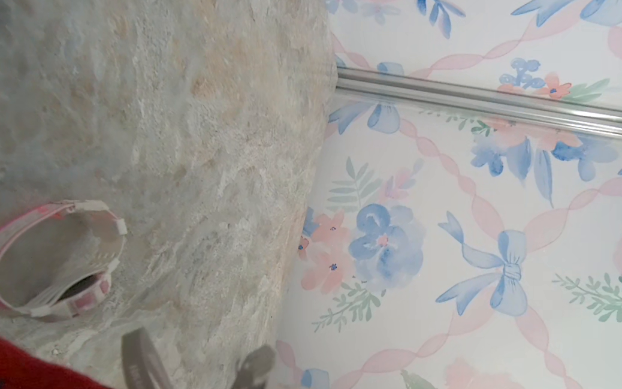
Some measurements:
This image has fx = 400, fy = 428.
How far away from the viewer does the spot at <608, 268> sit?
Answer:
61.4 cm.
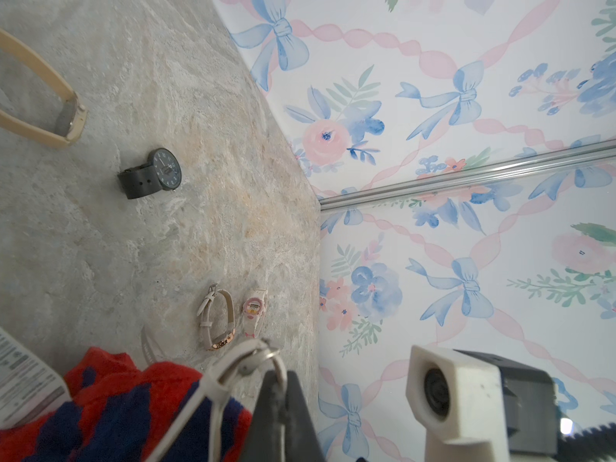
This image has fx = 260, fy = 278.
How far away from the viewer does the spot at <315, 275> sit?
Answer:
69.2 cm.
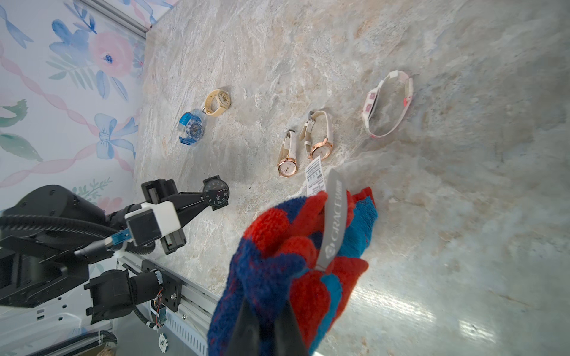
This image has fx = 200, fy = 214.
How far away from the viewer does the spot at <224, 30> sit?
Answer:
45.1 cm.
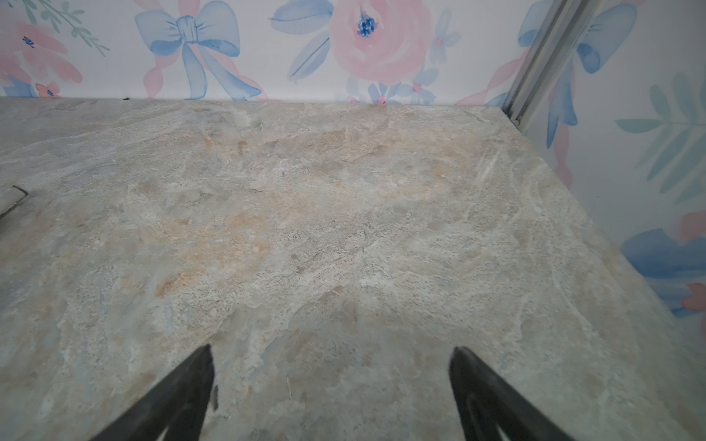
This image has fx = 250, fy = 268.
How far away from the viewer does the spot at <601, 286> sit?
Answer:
19.5 cm.
